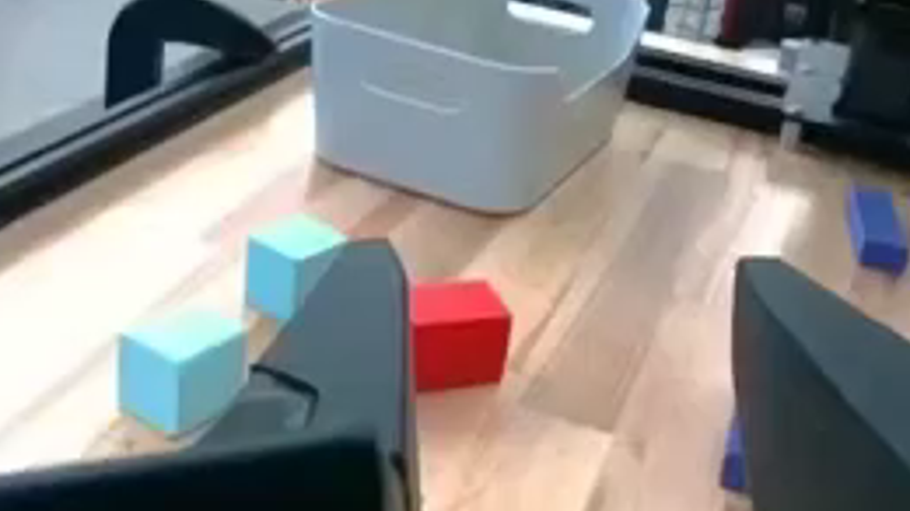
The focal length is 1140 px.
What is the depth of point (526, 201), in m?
0.575
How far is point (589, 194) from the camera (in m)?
0.612
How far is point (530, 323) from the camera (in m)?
0.474
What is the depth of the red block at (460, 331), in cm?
42.3
